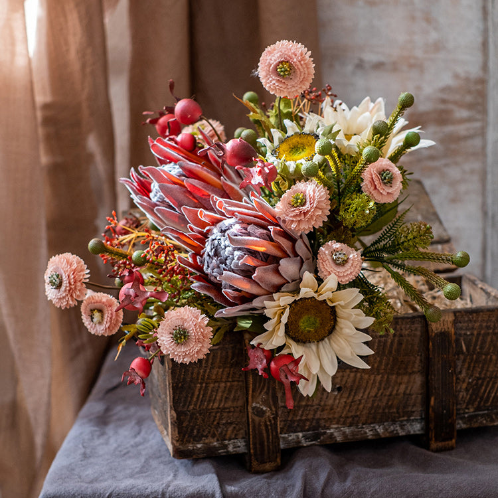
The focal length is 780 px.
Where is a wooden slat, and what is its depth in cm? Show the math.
Position in the image: (441, 384)
Edges: (440, 449), (444, 311)
Span in pixels = √((444 − 440)² + (449 − 311)²) = 138 px
Real span ≈ 16.1 cm
Depth = focal length × real span / span in pixels = 780 × 16.1 / 138 = 91.0 cm
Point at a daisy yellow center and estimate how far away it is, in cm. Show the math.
Position in the image: (310, 320)
Edges: (285, 326), (335, 315)
Span in pixels = √((335 − 285)² + (326 − 315)²) = 51 px
Real span ≈ 5.4 cm
Depth = focal length × real span / span in pixels = 780 × 5.4 / 51 = 82.6 cm
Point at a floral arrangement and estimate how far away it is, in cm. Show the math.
Position in the image: (263, 233)
Edges: (61, 306), (429, 143)
Span in pixels = √((429 − 61)² + (306 − 143)²) = 402 px
Real span ≈ 43.4 cm
Depth = focal length × real span / span in pixels = 780 × 43.4 / 402 = 84.2 cm
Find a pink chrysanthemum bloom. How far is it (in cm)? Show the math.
Position in the image: (286, 68)
Edges: (283, 40), (289, 97)
Span in pixels = √((289 − 283)² + (97 − 40)²) = 57 px
Real span ≈ 6.3 cm
Depth = focal length × real span / span in pixels = 780 × 6.3 / 57 = 86.2 cm
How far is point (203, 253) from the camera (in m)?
0.83
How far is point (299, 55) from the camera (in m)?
0.84
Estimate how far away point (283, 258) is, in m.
0.80
